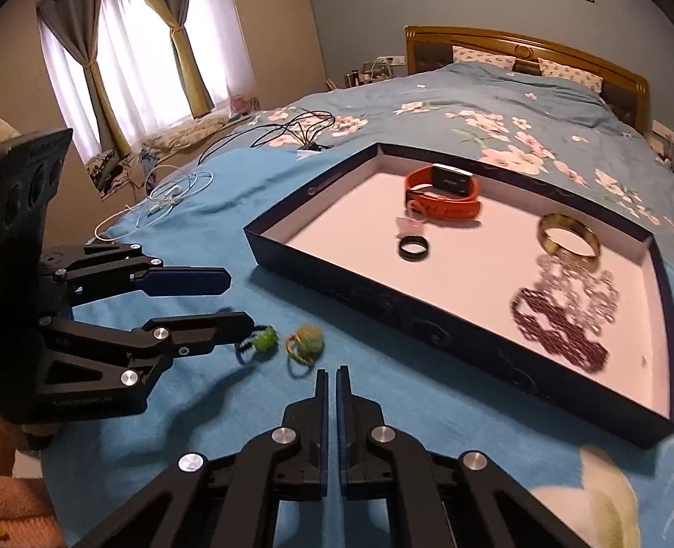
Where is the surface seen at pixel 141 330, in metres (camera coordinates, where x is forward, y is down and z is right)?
(0.104, 0.022, -0.084)

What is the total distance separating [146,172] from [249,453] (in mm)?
2163

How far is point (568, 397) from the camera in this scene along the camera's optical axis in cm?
9.7

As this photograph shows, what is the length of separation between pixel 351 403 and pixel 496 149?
0.54 m

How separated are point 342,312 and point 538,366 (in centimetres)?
11.1

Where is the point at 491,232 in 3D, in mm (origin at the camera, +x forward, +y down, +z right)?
(207, -35, 120)

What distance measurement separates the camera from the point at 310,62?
7.457ft

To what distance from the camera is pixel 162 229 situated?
11.70 inches

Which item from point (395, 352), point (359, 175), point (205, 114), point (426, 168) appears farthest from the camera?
point (205, 114)

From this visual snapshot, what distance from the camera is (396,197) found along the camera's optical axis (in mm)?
260

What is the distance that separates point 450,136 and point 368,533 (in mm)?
580

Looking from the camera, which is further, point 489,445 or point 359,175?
point 359,175

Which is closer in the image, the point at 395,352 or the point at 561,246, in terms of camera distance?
the point at 395,352

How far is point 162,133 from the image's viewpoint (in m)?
1.76

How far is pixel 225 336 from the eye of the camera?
0.14m

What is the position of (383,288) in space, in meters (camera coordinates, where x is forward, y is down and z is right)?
(0.142, 0.007, 0.023)

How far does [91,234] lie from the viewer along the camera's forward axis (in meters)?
1.41

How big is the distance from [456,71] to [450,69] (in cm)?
6.0

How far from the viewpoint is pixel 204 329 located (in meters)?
0.13

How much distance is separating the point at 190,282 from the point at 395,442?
14.3cm

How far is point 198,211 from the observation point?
30.1 centimetres

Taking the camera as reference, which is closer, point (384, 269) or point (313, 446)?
point (313, 446)

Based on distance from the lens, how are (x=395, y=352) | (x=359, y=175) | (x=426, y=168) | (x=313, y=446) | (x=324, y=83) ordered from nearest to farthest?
(x=313, y=446) → (x=395, y=352) → (x=426, y=168) → (x=359, y=175) → (x=324, y=83)
